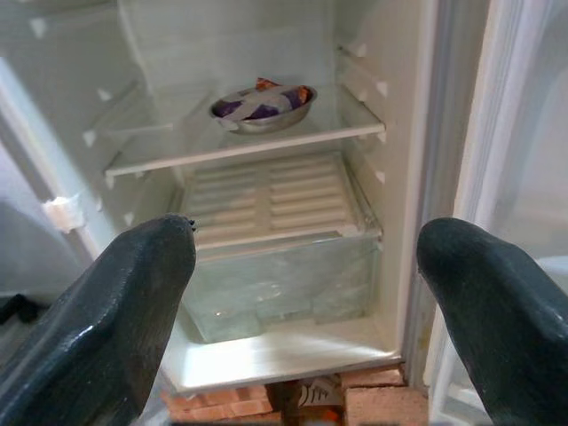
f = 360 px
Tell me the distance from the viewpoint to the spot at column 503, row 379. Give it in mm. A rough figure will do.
68 mm from the camera.

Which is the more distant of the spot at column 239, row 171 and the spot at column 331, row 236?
Farther: the spot at column 239, row 171

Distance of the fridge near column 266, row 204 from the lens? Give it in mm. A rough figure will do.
655 mm or so.

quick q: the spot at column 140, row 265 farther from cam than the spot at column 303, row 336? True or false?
False.

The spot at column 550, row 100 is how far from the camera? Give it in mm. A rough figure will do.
It's roughly 258 mm from the lens.

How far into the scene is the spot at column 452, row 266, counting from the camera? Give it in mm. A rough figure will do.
I'd say 84 mm.

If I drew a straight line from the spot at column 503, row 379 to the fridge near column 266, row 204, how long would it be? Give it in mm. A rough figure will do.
594 mm or so.

